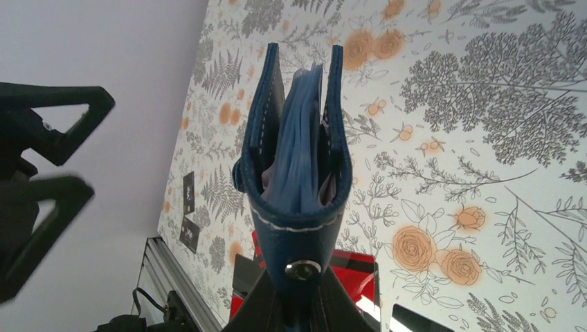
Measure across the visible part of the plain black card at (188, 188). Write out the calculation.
Real span: about 8.3 cm
Edges: (188, 173), (188, 213)
Span in pixels = 213 - 173 = 40 px
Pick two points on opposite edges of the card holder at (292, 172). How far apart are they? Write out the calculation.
Real span: about 2.3 cm
Edges: (241, 153), (350, 183)
Span in pixels = sqrt((350 - 241)^2 + (183 - 153)^2) = 113 px
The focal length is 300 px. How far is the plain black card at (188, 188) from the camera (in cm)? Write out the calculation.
Distance from the camera = focal length * real span / span in pixels = 300 * 8.3 / 40 = 62.2 cm
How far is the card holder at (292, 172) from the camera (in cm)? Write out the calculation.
Distance from the camera = focal length * real span / span in pixels = 300 * 2.3 / 113 = 6.1 cm
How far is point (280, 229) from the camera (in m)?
0.054
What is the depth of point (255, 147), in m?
0.062
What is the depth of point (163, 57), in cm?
66.9
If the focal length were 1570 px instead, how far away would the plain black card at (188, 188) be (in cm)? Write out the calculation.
Distance from the camera = focal length * real span / span in pixels = 1570 * 8.3 / 40 = 325.8 cm
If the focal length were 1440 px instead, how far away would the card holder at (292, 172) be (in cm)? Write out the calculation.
Distance from the camera = focal length * real span / span in pixels = 1440 * 2.3 / 113 = 29.3 cm
